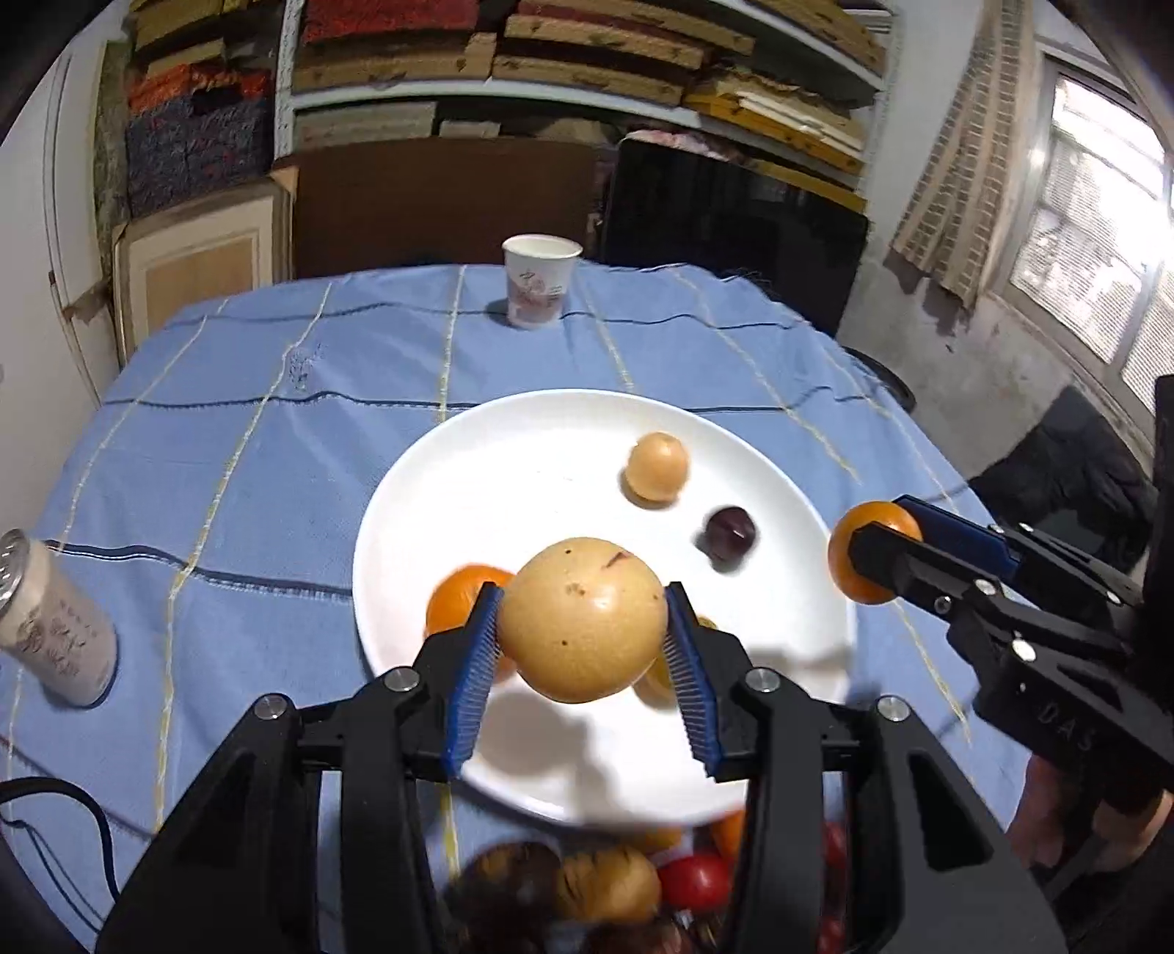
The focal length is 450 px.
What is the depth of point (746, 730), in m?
0.067
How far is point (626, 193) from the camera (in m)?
1.022
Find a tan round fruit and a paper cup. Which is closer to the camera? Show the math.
Tan round fruit: pixel (585, 614), depth ~ 9.3 cm
Paper cup: pixel (540, 263), depth ~ 37.1 cm
Comparison: 9.3 < 37.1
Closer to the camera: tan round fruit
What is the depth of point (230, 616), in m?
0.176
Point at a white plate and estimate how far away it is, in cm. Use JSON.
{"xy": [519, 475], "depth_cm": 26.8}
